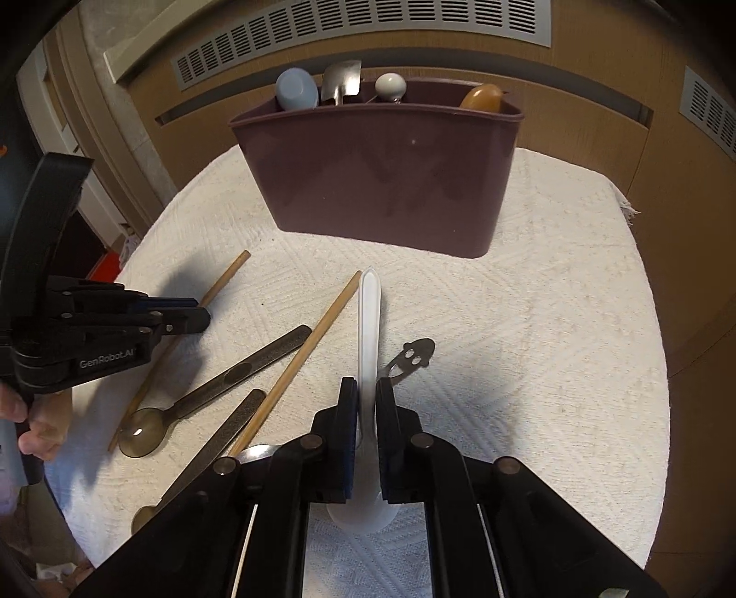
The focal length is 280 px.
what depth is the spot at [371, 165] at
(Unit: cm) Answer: approx. 14.9 cm
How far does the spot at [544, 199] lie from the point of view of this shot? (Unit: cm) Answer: approx. 21.5 cm
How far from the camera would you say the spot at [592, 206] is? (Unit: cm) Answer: approx. 20.5 cm
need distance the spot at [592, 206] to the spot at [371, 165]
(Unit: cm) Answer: approx. 23.5 cm
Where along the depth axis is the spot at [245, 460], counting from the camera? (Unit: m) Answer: approx. 0.131 m
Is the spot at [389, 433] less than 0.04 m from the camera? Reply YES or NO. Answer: NO
